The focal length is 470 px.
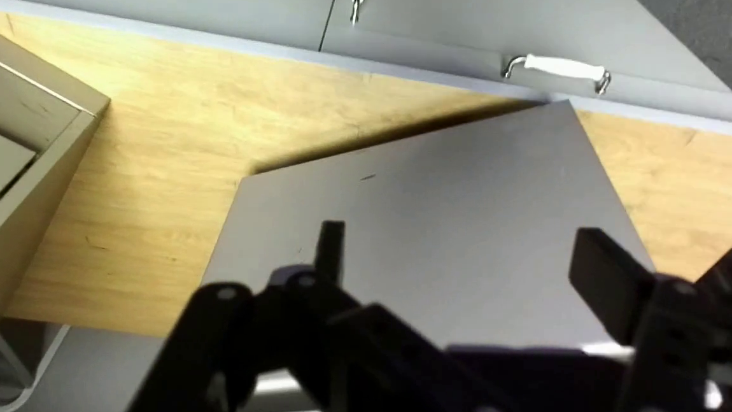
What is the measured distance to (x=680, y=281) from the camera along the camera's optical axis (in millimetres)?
119

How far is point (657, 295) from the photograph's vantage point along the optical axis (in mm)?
114

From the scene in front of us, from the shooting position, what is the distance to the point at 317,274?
0.412ft

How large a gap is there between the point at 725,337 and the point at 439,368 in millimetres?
76

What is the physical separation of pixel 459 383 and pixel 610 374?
0.026 meters

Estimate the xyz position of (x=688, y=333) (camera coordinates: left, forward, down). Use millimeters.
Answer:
(-65, 94, 26)

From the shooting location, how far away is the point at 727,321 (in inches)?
4.42

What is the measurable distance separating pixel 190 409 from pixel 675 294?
0.112m

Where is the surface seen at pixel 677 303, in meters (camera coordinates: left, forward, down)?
(-0.073, 0.111, 0.023)

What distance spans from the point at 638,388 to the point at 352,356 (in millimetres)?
49

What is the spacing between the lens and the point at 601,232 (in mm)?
150

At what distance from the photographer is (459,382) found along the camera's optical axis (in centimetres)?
8.0

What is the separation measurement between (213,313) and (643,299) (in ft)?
0.355

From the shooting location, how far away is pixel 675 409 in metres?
0.073

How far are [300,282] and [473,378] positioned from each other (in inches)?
2.07

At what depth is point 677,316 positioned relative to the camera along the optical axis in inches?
4.05

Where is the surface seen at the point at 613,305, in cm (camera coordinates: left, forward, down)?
(-7.0, 13.3, 2.8)

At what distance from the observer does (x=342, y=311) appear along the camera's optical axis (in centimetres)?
10.4
